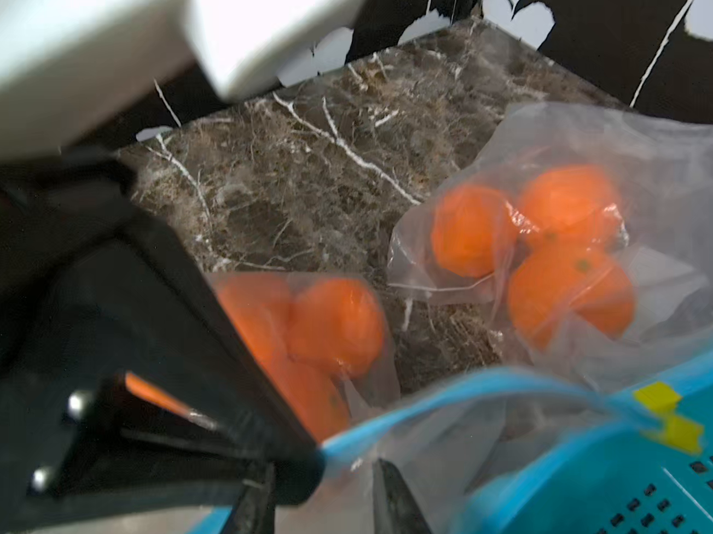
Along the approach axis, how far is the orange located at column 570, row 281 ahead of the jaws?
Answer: about 0.153 metres
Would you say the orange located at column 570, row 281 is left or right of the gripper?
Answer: right
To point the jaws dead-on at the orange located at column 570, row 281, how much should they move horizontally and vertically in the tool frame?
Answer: 0.164 metres right / 0.025 metres down
